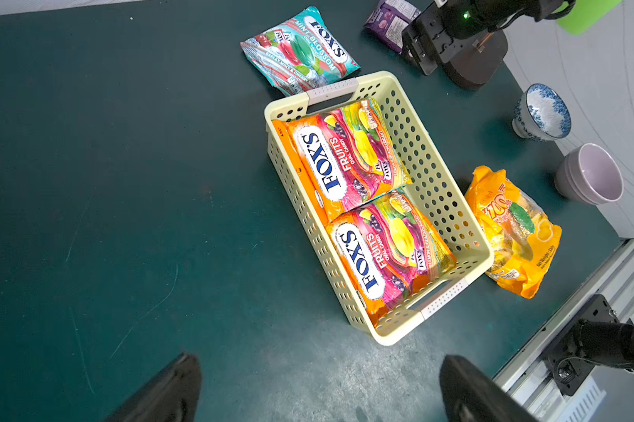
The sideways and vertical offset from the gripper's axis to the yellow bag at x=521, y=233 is 319 millimetres right and 110 millimetres down.
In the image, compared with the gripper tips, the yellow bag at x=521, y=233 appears higher.
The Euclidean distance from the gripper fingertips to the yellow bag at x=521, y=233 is 449 millimetres.
